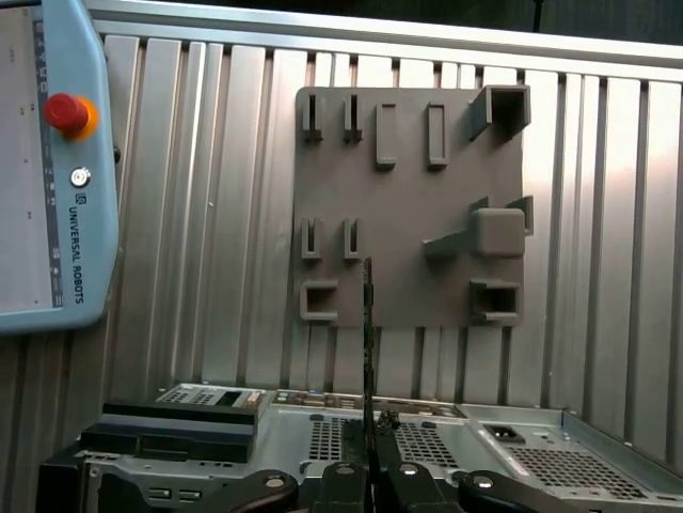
**Question:** check: width of the grey holder plate < 10 cm? Return a boolean.
**Answer:** false

**Question:** Estimate the distance from the camera to the grey holder plate. I need it in cm. Leave out the unit.
**Answer:** 38.0

